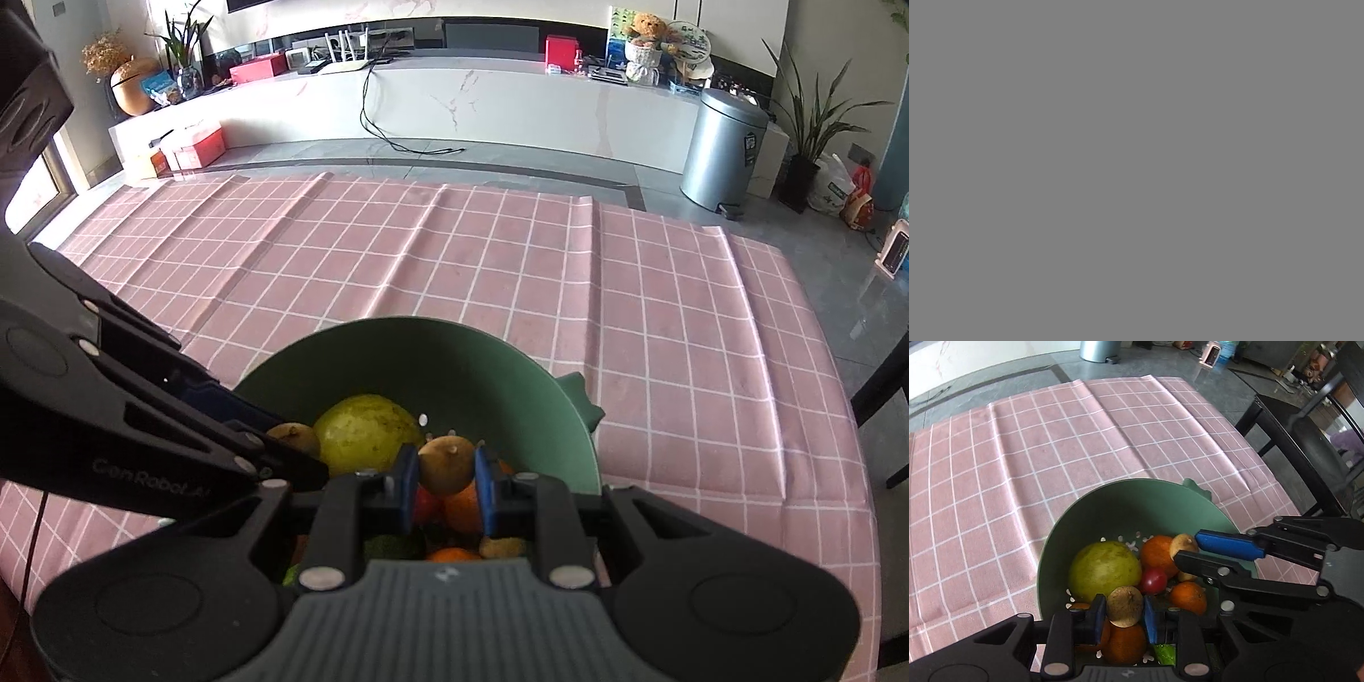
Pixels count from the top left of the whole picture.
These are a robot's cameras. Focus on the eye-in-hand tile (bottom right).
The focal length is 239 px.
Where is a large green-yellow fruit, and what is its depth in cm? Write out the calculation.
Location: (1103, 571)
Endpoints: (1068, 581), (1136, 557)
Size in pixels = √((1136 − 1068)² + (581 − 557)²) = 72 px
Physical size ≈ 6.4 cm
Depth = focal length × physical size ÷ size in pixels = 239 × 6.4 ÷ 72 = 21.2 cm
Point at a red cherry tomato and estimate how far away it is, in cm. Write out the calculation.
Location: (1153, 581)
Endpoints: (1142, 579), (1167, 584)
Size in pixels = √((1167 − 1142)² + (584 − 579)²) = 25 px
Physical size ≈ 2.4 cm
Depth = focal length × physical size ÷ size in pixels = 239 × 2.4 ÷ 25 = 22.9 cm
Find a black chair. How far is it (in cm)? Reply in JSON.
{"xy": [1318, 458], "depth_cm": 48.5}
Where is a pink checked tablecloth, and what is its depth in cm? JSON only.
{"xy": [998, 474], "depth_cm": 27.2}
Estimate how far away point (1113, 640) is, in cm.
19.4
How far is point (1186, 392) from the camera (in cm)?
45.4
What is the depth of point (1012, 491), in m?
0.264
